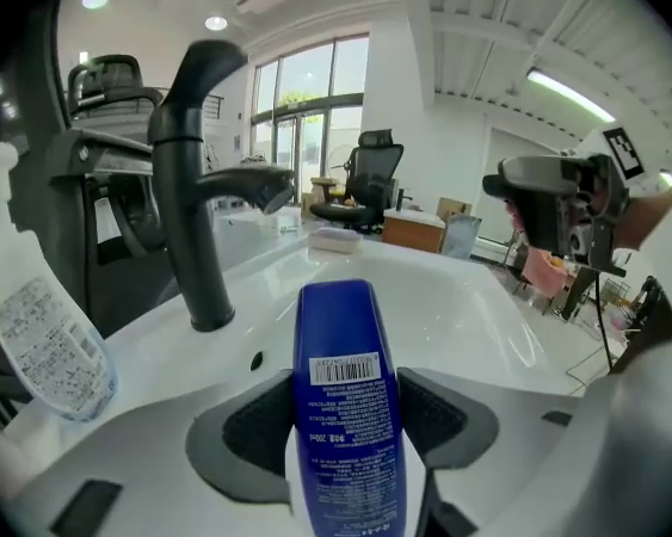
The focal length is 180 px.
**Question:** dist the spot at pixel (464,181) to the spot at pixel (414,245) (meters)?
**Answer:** approx. 2.73 m

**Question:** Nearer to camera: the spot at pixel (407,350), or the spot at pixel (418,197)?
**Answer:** the spot at pixel (407,350)

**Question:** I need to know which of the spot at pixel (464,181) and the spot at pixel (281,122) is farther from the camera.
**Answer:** the spot at pixel (281,122)

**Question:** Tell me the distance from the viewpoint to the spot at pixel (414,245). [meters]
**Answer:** approx. 1.14 m

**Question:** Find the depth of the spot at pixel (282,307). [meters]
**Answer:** approx. 0.19 m

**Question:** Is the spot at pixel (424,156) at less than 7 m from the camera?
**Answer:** yep

